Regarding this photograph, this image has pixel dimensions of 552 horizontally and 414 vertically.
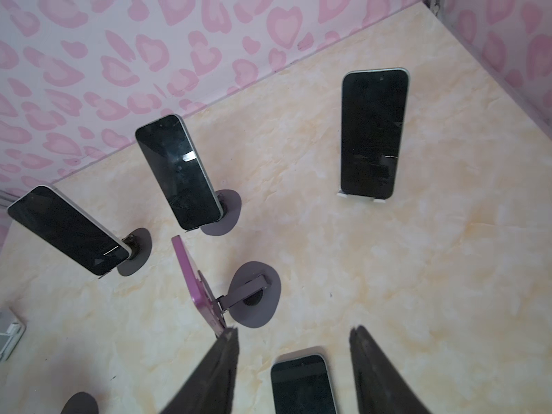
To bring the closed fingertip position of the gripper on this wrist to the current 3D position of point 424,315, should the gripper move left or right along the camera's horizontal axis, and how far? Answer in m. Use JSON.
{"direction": "right", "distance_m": 0.164}

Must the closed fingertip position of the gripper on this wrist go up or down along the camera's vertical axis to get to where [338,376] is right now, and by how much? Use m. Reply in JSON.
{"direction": "down", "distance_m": 0.133}

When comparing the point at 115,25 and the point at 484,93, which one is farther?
the point at 115,25

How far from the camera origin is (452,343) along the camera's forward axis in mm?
233

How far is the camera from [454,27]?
439mm

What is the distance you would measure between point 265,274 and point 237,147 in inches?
9.66

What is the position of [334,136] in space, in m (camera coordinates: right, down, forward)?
(0.101, -0.112, 0.390)

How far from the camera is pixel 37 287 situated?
0.53 meters

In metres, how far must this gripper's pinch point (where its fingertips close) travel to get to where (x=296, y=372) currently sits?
0.22

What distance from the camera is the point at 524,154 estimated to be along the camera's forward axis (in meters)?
0.27

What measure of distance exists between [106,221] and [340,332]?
1.718ft

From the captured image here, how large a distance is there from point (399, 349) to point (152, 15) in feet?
2.04

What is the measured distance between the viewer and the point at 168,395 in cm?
33.0

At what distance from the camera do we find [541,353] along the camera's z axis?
0.20 m

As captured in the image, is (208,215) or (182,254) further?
(208,215)

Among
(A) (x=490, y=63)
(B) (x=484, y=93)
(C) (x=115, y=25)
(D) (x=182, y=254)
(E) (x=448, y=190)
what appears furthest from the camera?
(C) (x=115, y=25)

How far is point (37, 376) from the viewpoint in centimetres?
43.5

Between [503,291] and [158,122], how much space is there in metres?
0.45

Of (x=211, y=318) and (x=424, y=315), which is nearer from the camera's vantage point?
(x=211, y=318)

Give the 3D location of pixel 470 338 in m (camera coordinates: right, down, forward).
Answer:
(0.205, 0.129, 0.228)

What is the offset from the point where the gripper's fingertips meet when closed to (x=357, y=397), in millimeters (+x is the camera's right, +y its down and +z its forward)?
(24, 14, -13)

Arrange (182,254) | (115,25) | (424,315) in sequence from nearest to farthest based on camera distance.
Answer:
1. (182,254)
2. (424,315)
3. (115,25)

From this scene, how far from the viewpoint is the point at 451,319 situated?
0.789ft

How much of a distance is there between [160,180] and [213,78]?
311 millimetres

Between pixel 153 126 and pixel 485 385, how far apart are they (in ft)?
1.52

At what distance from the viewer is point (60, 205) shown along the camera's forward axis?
349 mm

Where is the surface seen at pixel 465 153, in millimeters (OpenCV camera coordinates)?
(260, -69, 298)
